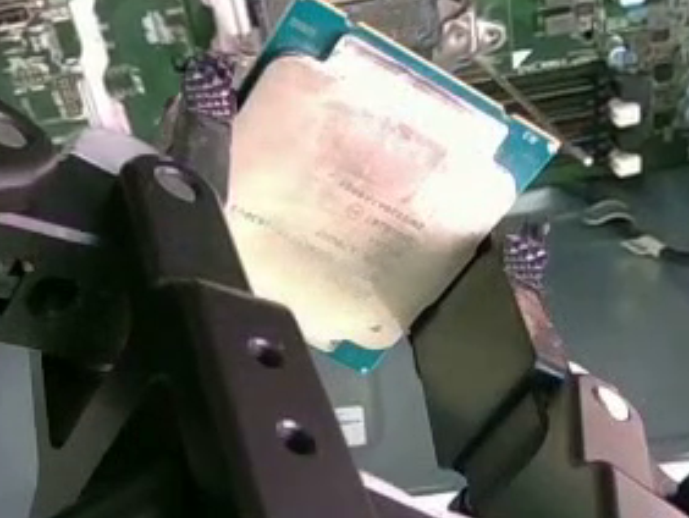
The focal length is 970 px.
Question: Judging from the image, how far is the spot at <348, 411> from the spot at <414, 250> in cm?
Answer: 14.6

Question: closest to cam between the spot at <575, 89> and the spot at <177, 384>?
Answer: spot at <177, 384>

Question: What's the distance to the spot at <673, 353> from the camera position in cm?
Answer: 29.0

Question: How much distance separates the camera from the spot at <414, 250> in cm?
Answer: 15.0

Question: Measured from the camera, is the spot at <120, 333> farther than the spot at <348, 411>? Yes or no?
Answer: no

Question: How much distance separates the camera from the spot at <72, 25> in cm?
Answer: 32.5

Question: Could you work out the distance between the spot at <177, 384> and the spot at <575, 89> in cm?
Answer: 28.5

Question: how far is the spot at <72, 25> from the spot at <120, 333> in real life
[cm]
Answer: 24.4

